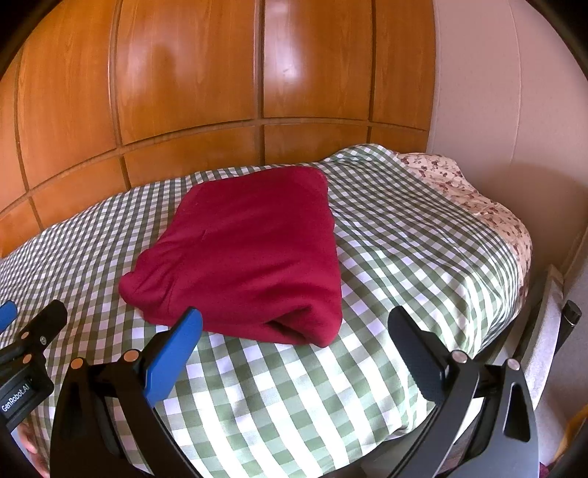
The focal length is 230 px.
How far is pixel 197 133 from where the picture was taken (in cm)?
49.8

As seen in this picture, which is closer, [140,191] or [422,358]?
[422,358]

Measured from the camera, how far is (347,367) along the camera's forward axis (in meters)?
0.17

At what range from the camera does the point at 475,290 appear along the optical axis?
222 mm

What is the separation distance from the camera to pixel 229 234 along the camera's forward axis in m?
0.21

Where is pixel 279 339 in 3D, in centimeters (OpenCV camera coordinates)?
(-1.1, 7.0, 17.6)

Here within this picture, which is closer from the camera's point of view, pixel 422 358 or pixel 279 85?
pixel 422 358

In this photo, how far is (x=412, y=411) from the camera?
0.497 ft

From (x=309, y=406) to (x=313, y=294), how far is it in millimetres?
87

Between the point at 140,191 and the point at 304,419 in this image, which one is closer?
the point at 304,419

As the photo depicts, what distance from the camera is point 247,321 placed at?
0.16 metres

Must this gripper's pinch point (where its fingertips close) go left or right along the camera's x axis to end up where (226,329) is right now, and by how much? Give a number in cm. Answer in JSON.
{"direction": "left", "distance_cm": 5.7}

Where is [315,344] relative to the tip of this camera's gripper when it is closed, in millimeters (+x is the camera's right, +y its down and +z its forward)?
(15, 34, 36)

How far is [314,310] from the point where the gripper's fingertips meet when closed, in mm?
31

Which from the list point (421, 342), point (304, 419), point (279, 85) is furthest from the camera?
point (279, 85)

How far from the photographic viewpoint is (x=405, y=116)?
66.8 cm

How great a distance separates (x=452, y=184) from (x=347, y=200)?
39.4 centimetres

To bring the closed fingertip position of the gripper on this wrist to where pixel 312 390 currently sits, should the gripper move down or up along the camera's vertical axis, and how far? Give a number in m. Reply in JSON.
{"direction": "down", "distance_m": 0.069}

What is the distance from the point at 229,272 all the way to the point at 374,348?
5.37 inches

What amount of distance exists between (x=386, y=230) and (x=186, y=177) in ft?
1.57

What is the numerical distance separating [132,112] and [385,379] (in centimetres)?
71.4

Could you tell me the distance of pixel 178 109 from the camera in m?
0.44

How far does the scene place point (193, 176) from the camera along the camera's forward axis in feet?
1.68

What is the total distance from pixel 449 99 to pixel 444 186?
52.1cm

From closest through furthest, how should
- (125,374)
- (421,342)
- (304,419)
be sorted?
(125,374), (421,342), (304,419)

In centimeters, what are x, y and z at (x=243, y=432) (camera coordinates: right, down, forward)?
(-3.6, 12.9, 12.4)

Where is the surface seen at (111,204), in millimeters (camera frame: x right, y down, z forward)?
(-443, -118, 414)
